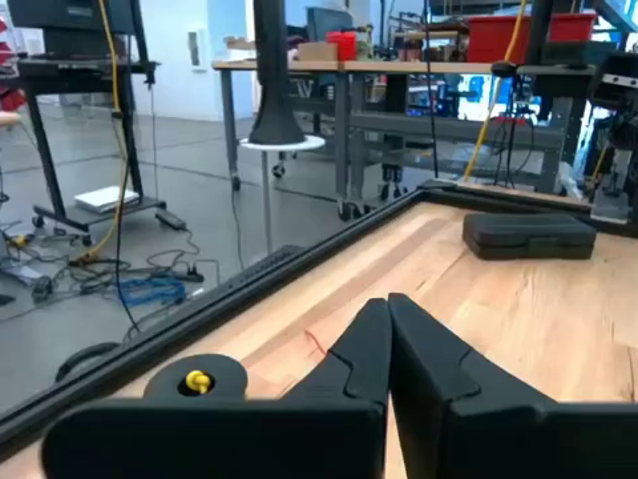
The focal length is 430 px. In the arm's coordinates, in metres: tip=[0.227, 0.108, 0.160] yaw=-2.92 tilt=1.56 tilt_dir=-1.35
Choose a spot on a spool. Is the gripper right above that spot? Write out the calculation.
Spool: pixel (166, 386)
Going straight down, the gripper lands: below the image
Gap right in the image ≈ -0.131 m
Gap up in the image ≈ 0.139 m
Image right, in the arm's axes = (cos(yaw), sin(yaw)) = (cos(-2.92), sin(-2.92)) = (-0.976, -0.220)
Image up, in the arm's axes = (-sin(yaw), cos(yaw)) = (0.220, -0.976)
Move = gap right * image right + gap up * image up = -0.131 * (-0.976, -0.220) + 0.139 * (0.220, -0.976) = (0.158, -0.107) m
Target = tip + move = (0.227, 0.108) + (0.158, -0.107) = (0.385, 0.001) m
Length of the move = sqrt(0.158^2 + (-0.107)^2) = 0.191 m
Lined up (within 0.02 m)? 0.191 >= 0.02, so no
